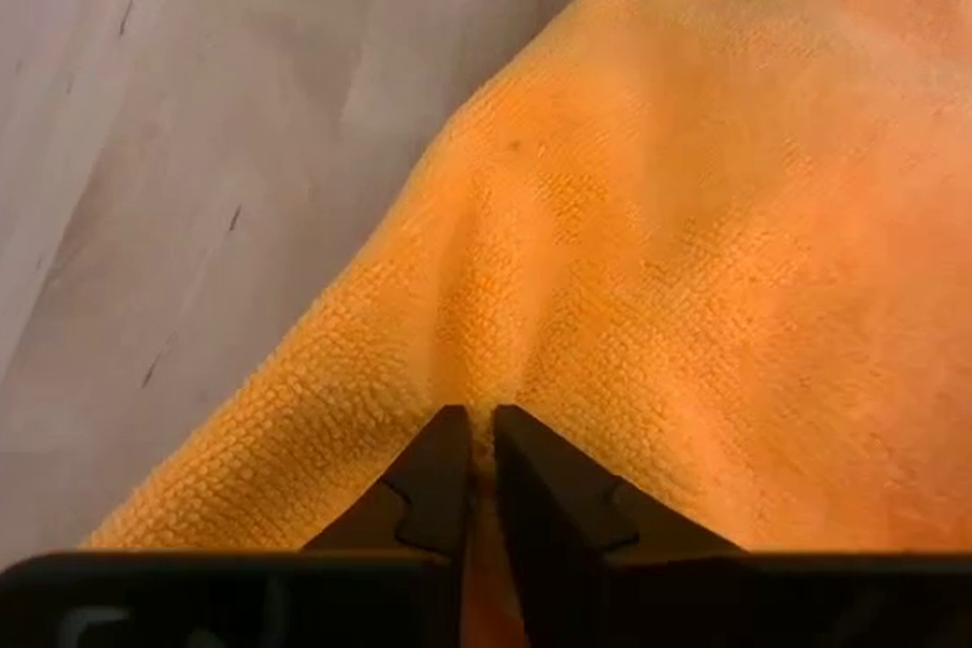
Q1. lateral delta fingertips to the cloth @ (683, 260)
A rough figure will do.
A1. 4 cm to the right.

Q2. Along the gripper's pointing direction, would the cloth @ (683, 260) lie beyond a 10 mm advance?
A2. Yes.

